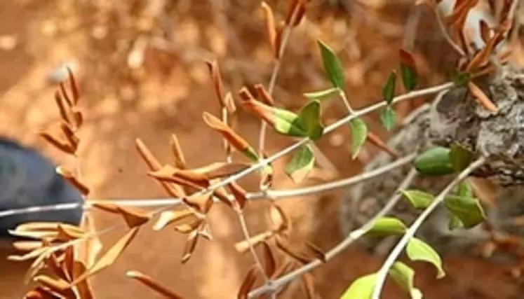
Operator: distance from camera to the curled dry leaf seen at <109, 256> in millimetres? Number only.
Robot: 709
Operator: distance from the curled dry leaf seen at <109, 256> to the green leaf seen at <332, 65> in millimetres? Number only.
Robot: 174
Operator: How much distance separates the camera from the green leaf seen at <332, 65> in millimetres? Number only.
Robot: 790
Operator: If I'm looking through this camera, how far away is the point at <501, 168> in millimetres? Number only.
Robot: 779
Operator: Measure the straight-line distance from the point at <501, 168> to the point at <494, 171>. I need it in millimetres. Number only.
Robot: 6
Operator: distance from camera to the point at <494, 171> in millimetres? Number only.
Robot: 785
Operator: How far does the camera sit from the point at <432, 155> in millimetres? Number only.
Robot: 793
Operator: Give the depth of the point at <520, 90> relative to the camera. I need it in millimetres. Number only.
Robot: 768
